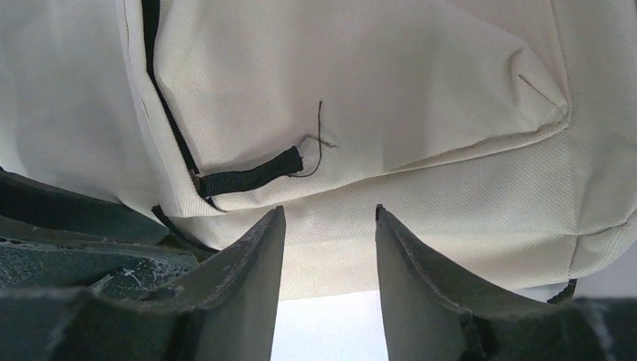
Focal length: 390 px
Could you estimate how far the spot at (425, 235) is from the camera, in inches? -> about 6.6 inches
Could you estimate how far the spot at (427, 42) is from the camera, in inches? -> about 5.5 inches
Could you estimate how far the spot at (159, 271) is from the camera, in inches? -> about 6.9 inches
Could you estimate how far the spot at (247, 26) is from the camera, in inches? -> about 6.4 inches
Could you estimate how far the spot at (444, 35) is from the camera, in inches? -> about 5.4 inches
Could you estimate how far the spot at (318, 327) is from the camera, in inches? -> about 10.4 inches
